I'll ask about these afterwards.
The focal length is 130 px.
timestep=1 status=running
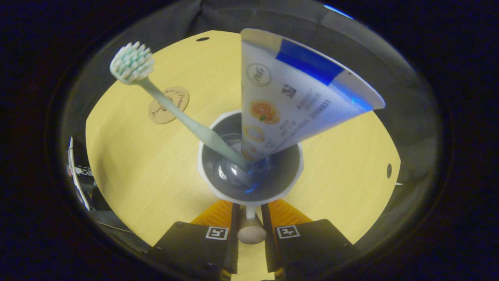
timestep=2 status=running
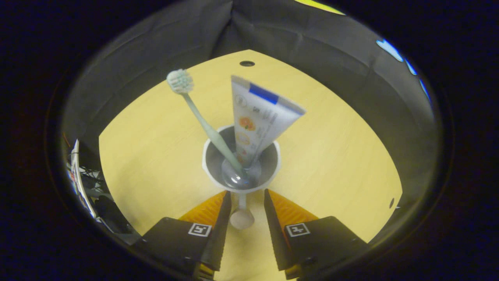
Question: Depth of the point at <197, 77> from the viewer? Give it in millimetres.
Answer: 315 mm

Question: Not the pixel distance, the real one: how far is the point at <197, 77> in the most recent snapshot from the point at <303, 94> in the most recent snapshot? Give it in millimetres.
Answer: 326 mm

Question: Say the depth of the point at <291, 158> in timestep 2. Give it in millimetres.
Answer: 231 mm

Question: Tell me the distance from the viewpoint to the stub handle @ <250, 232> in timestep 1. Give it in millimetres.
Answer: 68 mm

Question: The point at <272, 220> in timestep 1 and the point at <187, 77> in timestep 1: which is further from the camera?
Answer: the point at <187, 77> in timestep 1

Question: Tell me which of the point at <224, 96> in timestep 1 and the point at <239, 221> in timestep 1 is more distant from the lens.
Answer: the point at <224, 96> in timestep 1

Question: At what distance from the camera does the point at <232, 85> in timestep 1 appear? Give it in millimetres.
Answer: 225 mm

